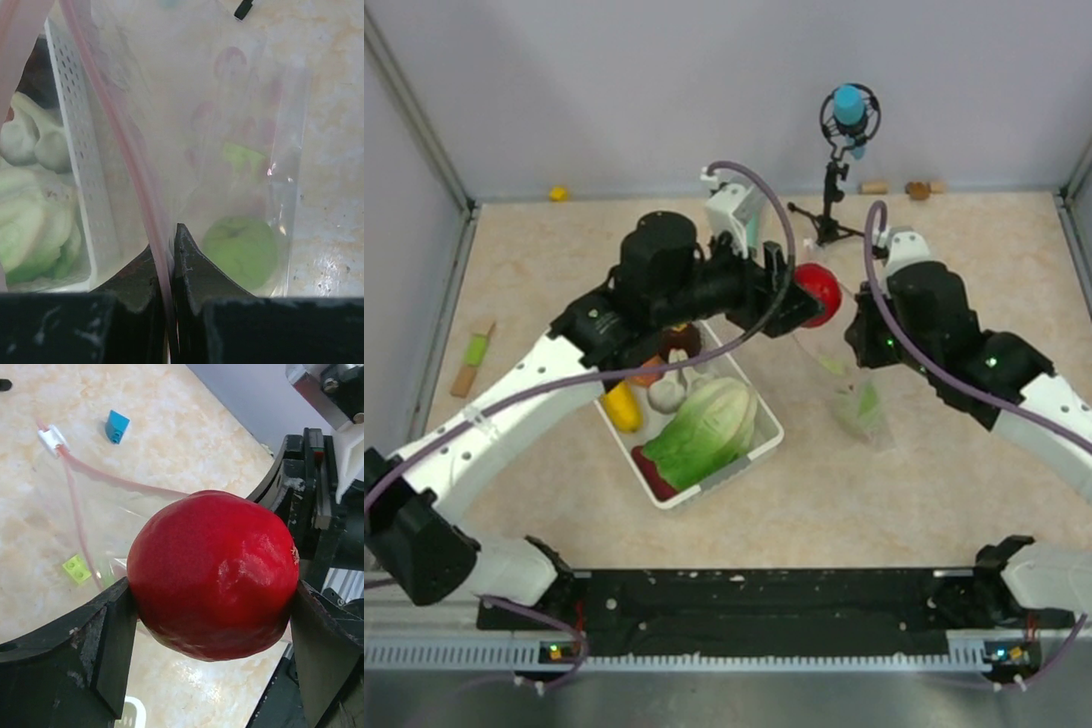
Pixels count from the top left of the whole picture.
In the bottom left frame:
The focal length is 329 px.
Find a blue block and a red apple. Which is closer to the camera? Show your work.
Blue block: pixel (117, 426), depth ≈ 49.8 cm
Red apple: pixel (213, 574), depth ≈ 11.1 cm
Compare the depths: 11.1 < 49.8
Closer to the camera: red apple
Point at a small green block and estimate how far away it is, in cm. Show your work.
Pixel: (76, 568)
Edge pixels: (69, 559), (85, 581)
Span in the image = √((85 − 69)² + (581 − 559)²) = 27 px
Real span ≈ 3.6 cm
Distance from the camera = focal length × real span / span in the image = 329 × 3.6 / 27 = 43.9 cm
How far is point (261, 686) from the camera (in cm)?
49.8
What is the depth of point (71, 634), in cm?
8.3
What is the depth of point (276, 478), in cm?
18.9
